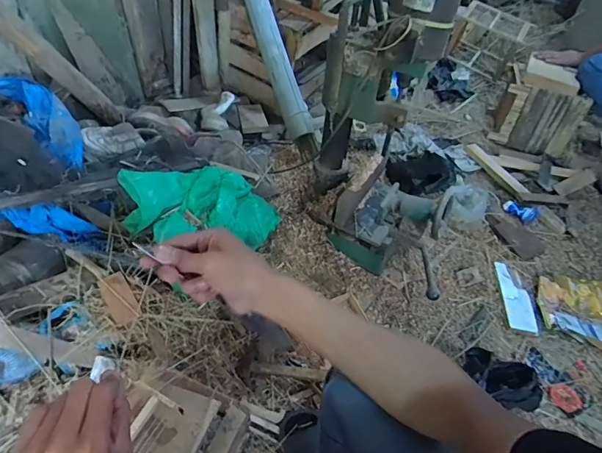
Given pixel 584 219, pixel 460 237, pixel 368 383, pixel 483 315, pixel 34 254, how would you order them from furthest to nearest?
pixel 584 219, pixel 460 237, pixel 483 315, pixel 34 254, pixel 368 383

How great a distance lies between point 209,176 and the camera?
41.23 inches

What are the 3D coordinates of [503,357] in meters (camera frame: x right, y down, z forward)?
(0.495, 0.320, 1.002)

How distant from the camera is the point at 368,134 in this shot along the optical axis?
165.5 centimetres

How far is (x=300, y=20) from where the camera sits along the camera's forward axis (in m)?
1.409

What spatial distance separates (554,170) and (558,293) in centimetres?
56.7

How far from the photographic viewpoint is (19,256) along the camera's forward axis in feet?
3.009

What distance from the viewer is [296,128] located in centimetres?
134.7

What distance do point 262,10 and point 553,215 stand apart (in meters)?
1.179

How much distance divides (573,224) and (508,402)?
2.557 ft

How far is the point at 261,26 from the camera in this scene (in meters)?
1.341

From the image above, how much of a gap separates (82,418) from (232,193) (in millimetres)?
799

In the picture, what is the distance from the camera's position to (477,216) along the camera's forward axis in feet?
4.232

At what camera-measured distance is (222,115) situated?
1487 mm

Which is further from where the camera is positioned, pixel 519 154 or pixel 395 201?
pixel 519 154

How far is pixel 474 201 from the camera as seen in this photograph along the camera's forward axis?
1316 millimetres

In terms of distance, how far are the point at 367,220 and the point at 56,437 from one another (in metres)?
0.828

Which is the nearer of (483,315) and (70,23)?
(483,315)

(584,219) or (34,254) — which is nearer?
(34,254)

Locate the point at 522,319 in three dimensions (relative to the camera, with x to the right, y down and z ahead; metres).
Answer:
(0.582, 0.244, 1.077)

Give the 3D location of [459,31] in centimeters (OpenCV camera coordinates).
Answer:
(82.2, -100.5, 212.0)

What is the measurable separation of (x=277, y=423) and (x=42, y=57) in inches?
44.80

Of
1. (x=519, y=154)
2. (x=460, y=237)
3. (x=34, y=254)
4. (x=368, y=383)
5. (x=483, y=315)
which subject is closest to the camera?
(x=368, y=383)
